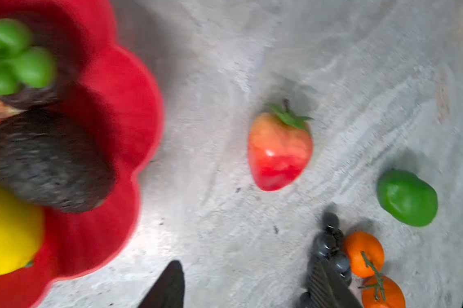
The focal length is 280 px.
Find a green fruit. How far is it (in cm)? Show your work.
Pixel: (406, 196)
Endpoints: (393, 217), (420, 178)
Size in the image = √((420 − 393)² + (217 − 178)²) = 47 px
True size ≈ 4.5 cm
Depth = focal length × true size / size in the image = 280 × 4.5 / 47 = 26.8 cm
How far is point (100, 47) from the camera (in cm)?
19.6
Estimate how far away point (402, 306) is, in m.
0.29
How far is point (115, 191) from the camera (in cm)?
21.1
